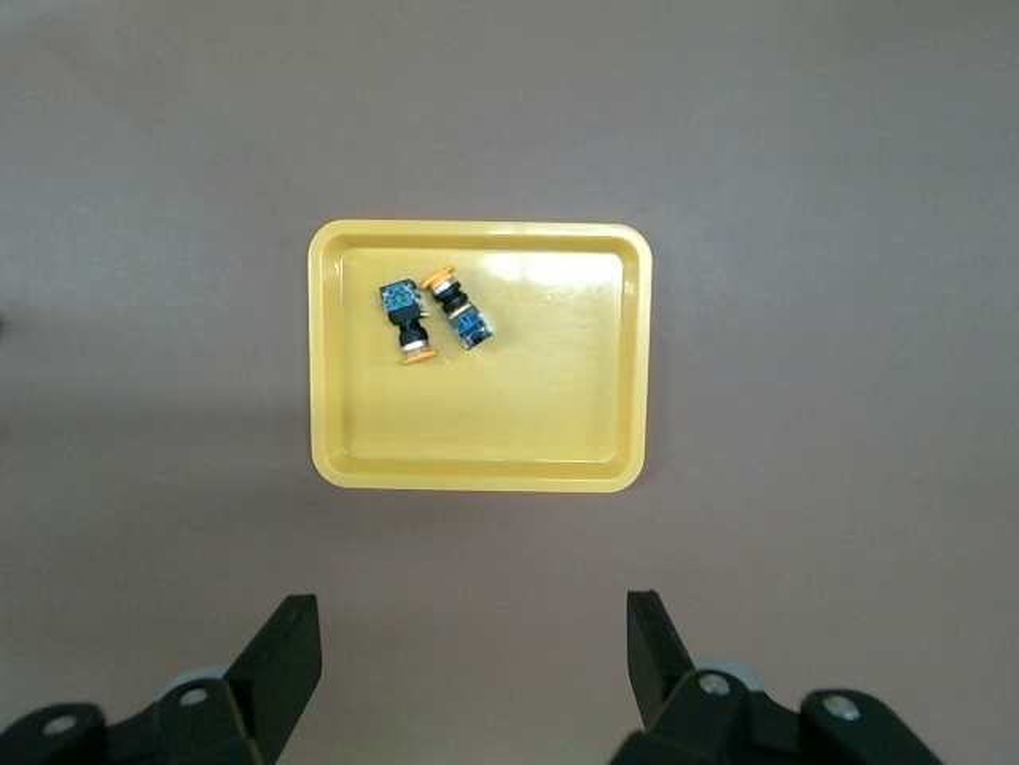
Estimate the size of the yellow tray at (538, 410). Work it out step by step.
Real span ~ 33.0 cm
Edges: (310, 352), (646, 359)
Span in the image = sqrt((646 - 310)**2 + (359 - 352)**2) = 336 px
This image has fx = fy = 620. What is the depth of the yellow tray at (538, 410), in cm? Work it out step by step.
Depth = focal length * real span / span in the image = 620 * 33.0 / 336 = 60.9 cm
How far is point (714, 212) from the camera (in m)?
0.611
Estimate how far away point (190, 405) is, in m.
0.641
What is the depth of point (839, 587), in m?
0.651
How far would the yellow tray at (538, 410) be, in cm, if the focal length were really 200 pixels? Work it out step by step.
Depth = focal length * real span / span in the image = 200 * 33.0 / 336 = 19.6 cm
